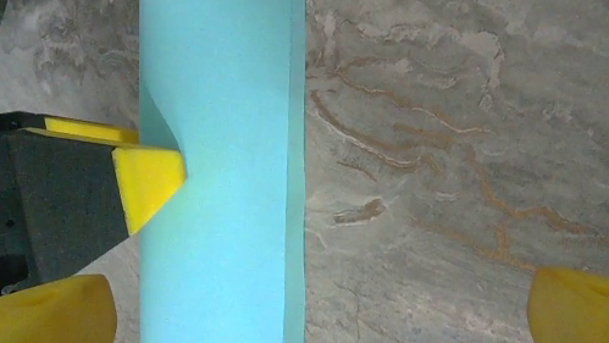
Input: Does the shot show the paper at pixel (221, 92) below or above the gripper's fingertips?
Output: above
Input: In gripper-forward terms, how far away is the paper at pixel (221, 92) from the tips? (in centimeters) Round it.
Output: 13
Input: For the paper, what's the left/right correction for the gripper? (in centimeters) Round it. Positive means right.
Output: -4
